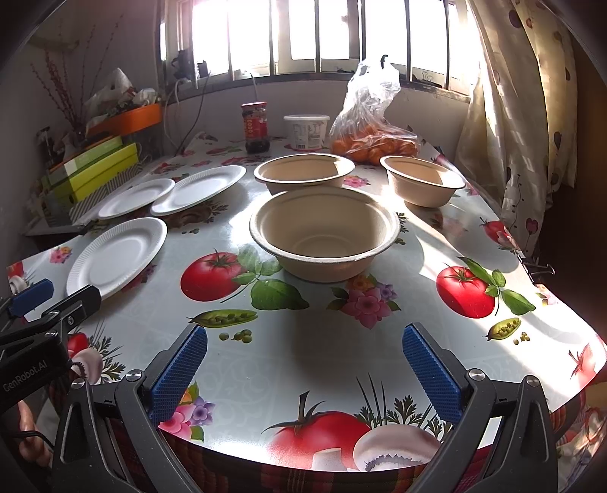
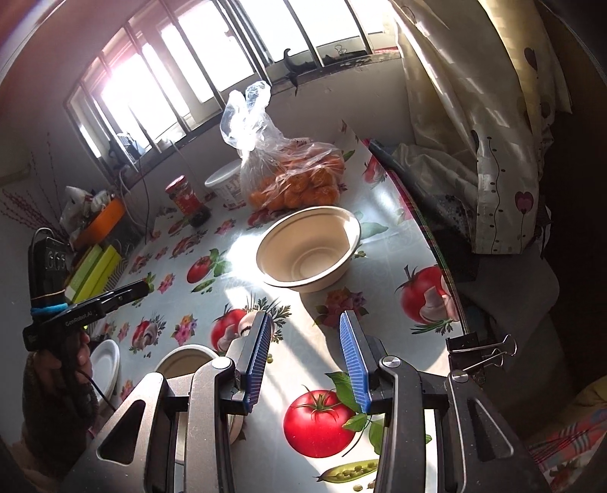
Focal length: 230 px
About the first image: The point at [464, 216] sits 292 mm from the camera.
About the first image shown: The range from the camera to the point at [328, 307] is 183 mm.
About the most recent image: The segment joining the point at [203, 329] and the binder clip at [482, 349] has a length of 344 mm.
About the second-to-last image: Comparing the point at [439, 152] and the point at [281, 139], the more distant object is the point at [281, 139].
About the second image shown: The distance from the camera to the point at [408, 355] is 185 mm.
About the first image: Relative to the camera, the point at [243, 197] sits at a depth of 346 mm.
